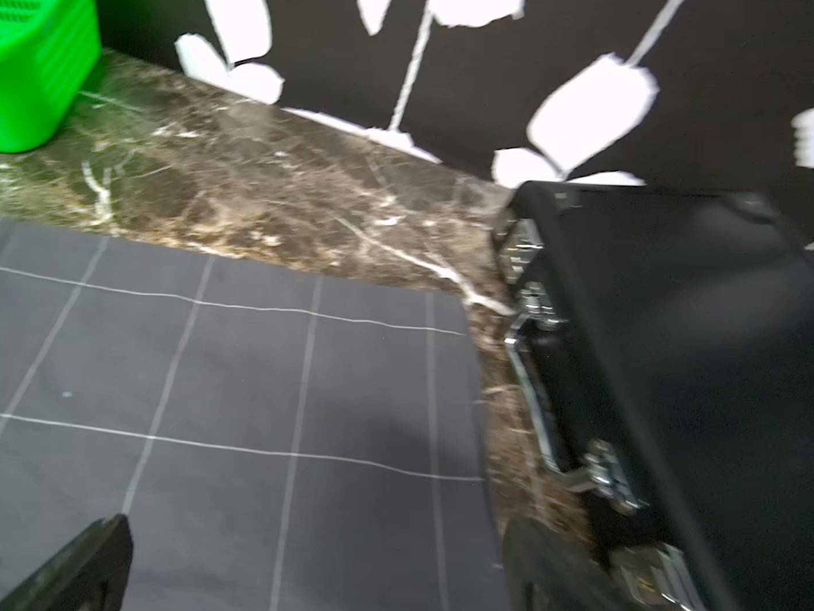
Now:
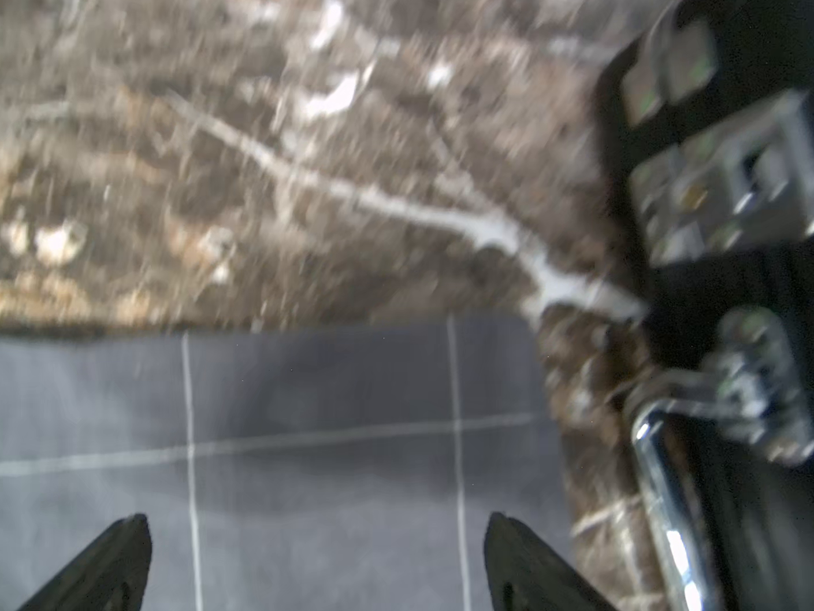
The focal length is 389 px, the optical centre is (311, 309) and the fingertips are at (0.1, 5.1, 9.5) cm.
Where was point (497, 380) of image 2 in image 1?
[448, 318]
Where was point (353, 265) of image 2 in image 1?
[390, 272]
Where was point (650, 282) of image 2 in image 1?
[516, 304]
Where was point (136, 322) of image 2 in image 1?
[297, 270]
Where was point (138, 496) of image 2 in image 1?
[288, 323]
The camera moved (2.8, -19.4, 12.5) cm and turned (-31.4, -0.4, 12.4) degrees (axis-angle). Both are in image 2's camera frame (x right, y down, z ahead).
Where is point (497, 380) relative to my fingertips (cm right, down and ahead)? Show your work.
In image 1: (448, 318)
Lens distortion: small
Corrected for the turn = (448, 318) rotated by (31.4, 0.4, -12.4) degrees = (448, 46)
Parallax in y = 46 - 380 = -334 px
Pixels from centre = 46 - 309 = -263 px
Depth = (focal length * move down - pixels from centre * move ahead) / parallax = (389 * (-19.4) - (-263) * 12.5) / (-334) = (-7546.6 - (-3287.5)) / (-334) = -4259.1 / (-334) = 12.8 cm
Right of the camera = (x - centre x) * depth / focal length = (497 - 311) * 12.8 / 389 = 6.1 cm
Down from the camera = (y - centre y) * depth / focal length = (380 - 309) * 12.8 / 389 = 2.3 cm
Offset = (right, down, depth) - fingertips = (6.1, 2.3, 12.8) - (0.1, 5.1, 9.5) = (6.0, -2.8, 3.3) cm
Between the fingers? no
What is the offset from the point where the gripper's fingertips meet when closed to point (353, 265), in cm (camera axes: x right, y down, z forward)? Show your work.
In image 1: (390, 272)
Lens distortion: small
Corrected for the turn = (390, 272) rotated by (31.4, 0.4, -12.4) degrees = (374, -4)
Parallax in y = -4 - 265 = -269 px
Pixels from centre = -4 - 309 = -313 px
Depth = (focal length * move down - pixels from centre * move ahead) / parallax = (389 * (-19.4) - (-313) * 12.5) / (-269) = (-7546.6 - (-3912.5)) / (-269) = -3634.1 / (-269) = 13.5 cm
Right of the camera = (x - centre x) * depth / focal length = (353 - 311) * 13.5 / 389 = 1.5 cm
Down from the camera = (y - centre y) * depth / focal length = (265 - 309) * 13.5 / 389 = -1.5 cm
Offset = (right, down, depth) - fingertips = (1.5, -1.5, 13.5) - (0.1, 5.1, 9.5) = (1.4, -6.6, 4.0) cm
Between the fingers? no
